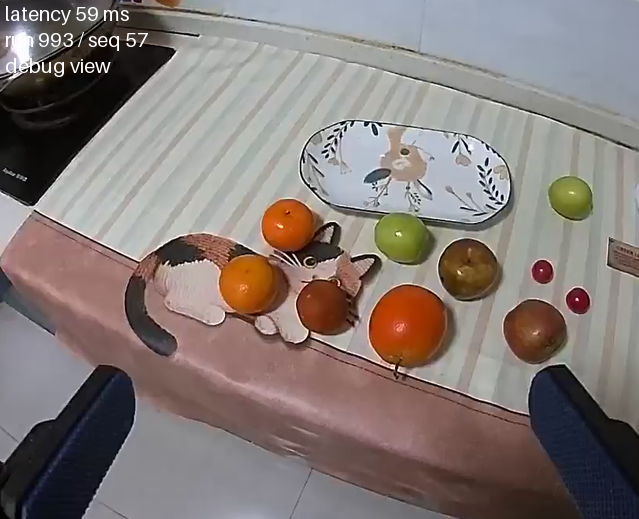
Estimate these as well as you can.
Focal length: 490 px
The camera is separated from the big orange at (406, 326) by 45.2 cm.
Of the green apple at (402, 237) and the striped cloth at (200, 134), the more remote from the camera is the striped cloth.
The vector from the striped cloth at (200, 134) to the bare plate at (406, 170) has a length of 30.7 cm.
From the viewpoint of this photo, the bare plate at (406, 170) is 62.4 cm away.
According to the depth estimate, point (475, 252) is 50.0 cm from the camera.
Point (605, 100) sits 62.4 cm from the camera.
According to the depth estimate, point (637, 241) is 55.9 cm from the camera.
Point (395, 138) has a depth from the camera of 64.4 cm.
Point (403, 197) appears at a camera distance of 59.8 cm.
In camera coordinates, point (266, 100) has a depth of 72.0 cm.
